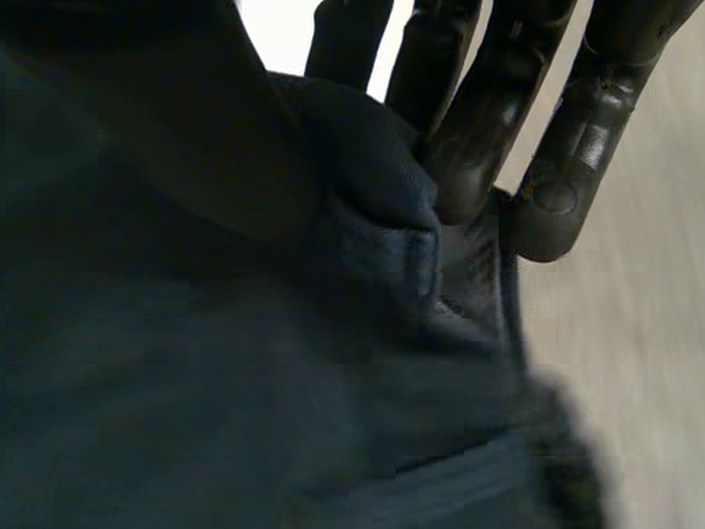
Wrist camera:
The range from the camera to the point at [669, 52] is 63 cm.
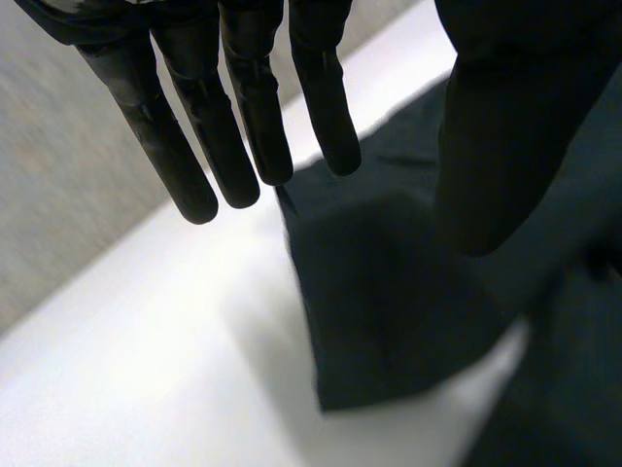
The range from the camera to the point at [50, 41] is 46 cm.
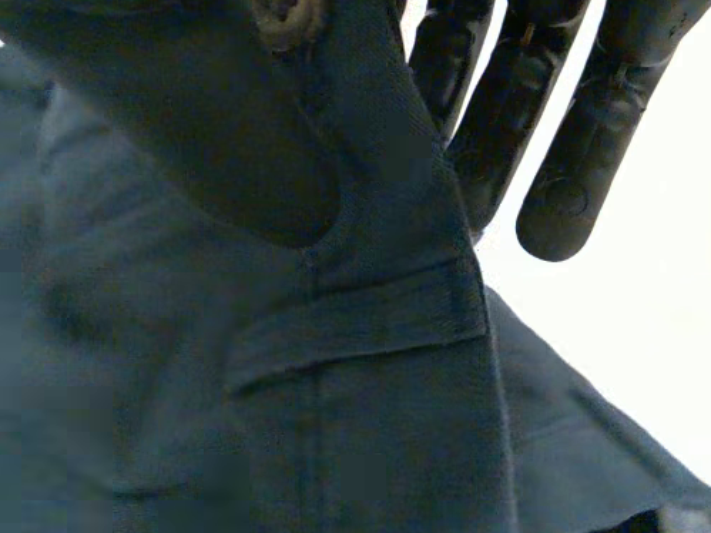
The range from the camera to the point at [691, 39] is 58 cm.
